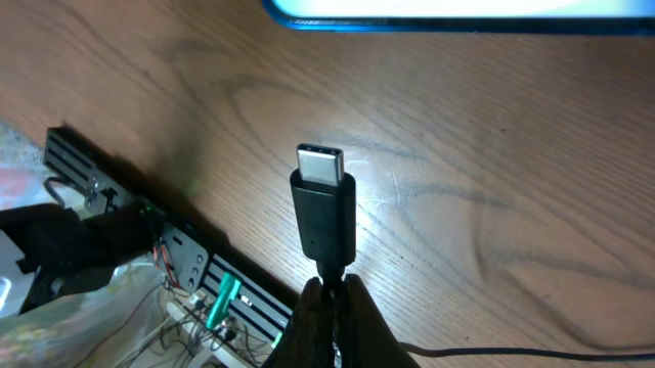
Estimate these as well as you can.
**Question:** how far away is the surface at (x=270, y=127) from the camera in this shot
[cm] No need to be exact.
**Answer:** Approximately 34 centimetres.

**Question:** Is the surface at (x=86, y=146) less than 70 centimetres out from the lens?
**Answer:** yes

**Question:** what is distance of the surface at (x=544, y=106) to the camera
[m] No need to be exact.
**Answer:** 0.24 metres or so.

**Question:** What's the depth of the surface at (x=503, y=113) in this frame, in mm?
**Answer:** Close to 256 millimetres.

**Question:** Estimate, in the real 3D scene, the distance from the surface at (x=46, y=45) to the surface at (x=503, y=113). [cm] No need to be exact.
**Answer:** Roughly 56 centimetres in a straight line.

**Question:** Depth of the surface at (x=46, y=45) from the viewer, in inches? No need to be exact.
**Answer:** About 17 inches.

